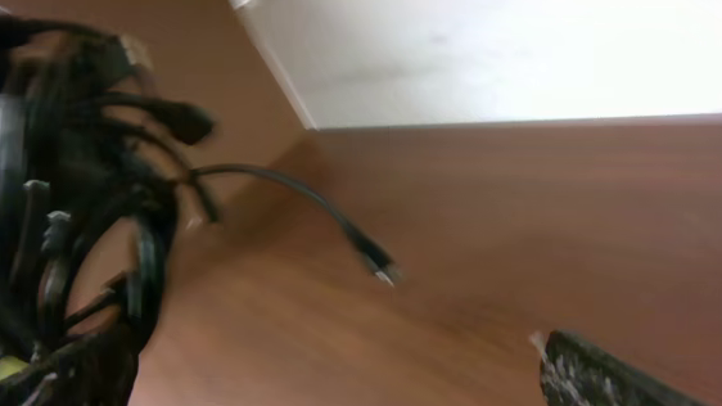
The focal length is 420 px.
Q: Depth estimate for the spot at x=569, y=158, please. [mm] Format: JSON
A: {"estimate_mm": 597}
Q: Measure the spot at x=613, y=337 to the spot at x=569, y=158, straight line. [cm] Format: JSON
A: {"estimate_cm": 29.0}
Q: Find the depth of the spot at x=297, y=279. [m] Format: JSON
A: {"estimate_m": 0.652}
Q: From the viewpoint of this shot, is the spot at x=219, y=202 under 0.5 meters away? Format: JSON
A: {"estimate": false}
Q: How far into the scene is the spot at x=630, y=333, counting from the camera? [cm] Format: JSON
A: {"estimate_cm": 37.9}
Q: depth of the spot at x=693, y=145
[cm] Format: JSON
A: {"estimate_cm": 51.7}
